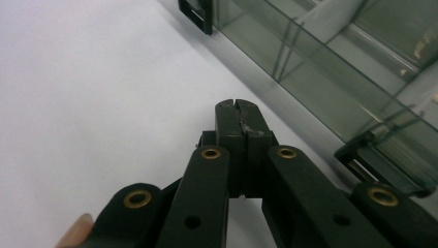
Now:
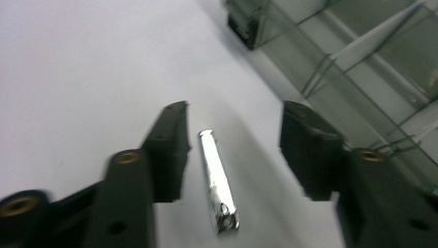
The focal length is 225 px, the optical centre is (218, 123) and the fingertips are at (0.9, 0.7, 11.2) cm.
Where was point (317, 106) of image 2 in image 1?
[293, 90]
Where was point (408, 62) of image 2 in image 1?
[390, 29]
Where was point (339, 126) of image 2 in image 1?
[321, 110]
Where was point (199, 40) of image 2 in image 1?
[150, 30]
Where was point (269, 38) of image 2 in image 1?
[230, 19]
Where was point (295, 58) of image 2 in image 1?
[258, 33]
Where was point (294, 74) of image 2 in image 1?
[260, 54]
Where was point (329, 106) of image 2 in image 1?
[305, 87]
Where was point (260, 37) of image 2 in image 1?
[218, 17]
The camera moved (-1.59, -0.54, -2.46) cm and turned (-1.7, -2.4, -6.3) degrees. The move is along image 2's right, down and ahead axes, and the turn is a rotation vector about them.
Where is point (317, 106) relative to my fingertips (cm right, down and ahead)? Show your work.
In image 1: (293, 90)
Lens distortion: small
Corrected for the turn = (293, 90) rotated by (1.7, 2.4, 6.3) degrees = (308, 92)
Disparity in y = 92 - 106 = -14 px
Pixels from centre = 92 - 123 = -31 px
Depth = (focal length * move down - pixels from centre * move ahead) / disparity = (225 * (-0.54) - (-31) * (-2.46)) / (-14) = (-121.5 - 76.26) / (-14) = -197.76 / (-14) = 14.1 cm
Right of the camera = (x - centre x) * depth / focal length = (317 - 218) * 14.1 / 225 = 6.2 cm
Down from the camera = (y - centre y) * depth / focal length = (106 - 123) * 14.1 / 225 = -1.1 cm
Offset = (right, down, depth) - fingertips = (6.2, -1.1, 14.1) - (0.9, 0.7, 11.2) = (5.3, -1.8, 2.9) cm
Would closing now pinch that exact spot? no
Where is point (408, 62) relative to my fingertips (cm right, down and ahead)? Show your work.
In image 1: (390, 29)
Lens distortion: small
Corrected for the turn = (390, 29) rotated by (1.7, 2.4, 6.3) degrees = (418, 39)
Disparity in y = 39 - 62 = -23 px
Pixels from centre = 39 - 123 = -84 px
Depth = (focal length * move down - pixels from centre * move ahead) / disparity = (225 * (-0.54) - (-84) * (-2.46)) / (-23) = (-121.5 - 206.64) / (-23) = -328.14 / (-23) = 14.3 cm
Right of the camera = (x - centre x) * depth / focal length = (408 - 218) * 14.3 / 225 = 12.1 cm
Down from the camera = (y - centre y) * depth / focal length = (62 - 123) * 14.3 / 225 = -3.9 cm
Offset = (right, down, depth) - fingertips = (12.1, -3.9, 14.3) - (0.9, 0.7, 11.2) = (11.2, -4.6, 3.1) cm
Would closing now pinch that exact spot? no
